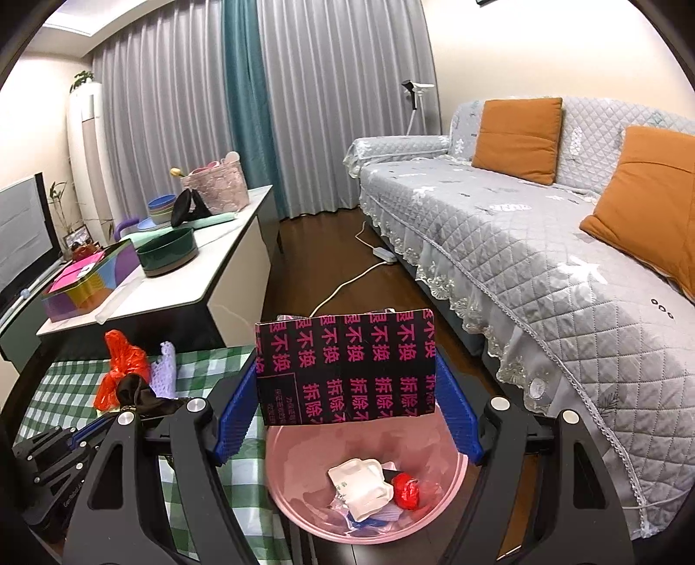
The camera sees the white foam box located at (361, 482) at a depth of 41.2 cm.
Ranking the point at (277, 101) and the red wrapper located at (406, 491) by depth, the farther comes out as the point at (277, 101).
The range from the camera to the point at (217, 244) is 56.5 cm.
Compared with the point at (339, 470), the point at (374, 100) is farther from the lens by 136.7 cm.
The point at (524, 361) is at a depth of 41.1 cm.
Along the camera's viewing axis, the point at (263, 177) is 191.3 cm out.
